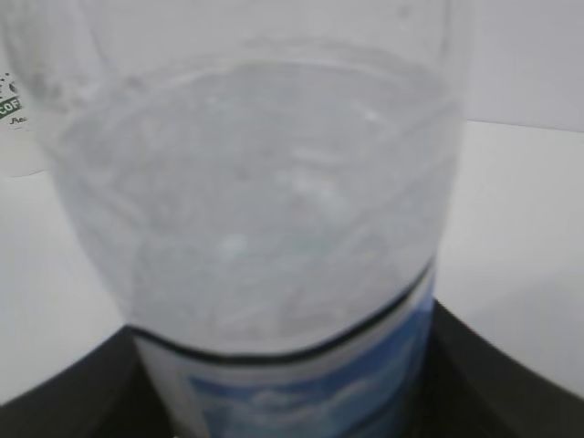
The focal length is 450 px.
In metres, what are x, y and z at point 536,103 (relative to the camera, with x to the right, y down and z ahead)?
(0.179, -0.073, 0.334)

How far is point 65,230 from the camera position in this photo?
298mm

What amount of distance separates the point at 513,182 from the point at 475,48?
11.1cm

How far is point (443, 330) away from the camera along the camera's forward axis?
0.089 meters

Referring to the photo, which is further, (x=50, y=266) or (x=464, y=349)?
(x=50, y=266)

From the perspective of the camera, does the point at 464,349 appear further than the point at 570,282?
No

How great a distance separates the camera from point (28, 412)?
65 mm

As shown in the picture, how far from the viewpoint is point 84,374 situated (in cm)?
7.6

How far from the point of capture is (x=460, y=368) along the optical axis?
7.7 cm

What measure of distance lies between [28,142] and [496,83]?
35.9 cm

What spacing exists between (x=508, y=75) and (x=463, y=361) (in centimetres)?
30.9

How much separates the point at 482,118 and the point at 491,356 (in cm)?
31.7

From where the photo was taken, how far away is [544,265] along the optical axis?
0.750 feet

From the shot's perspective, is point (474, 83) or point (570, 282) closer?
point (570, 282)

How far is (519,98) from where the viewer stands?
33.7 cm

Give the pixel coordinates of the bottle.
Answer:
(265,228)

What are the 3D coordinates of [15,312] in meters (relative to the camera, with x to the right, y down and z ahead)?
(-0.148, 0.058, 0.240)

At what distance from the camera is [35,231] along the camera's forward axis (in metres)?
0.301
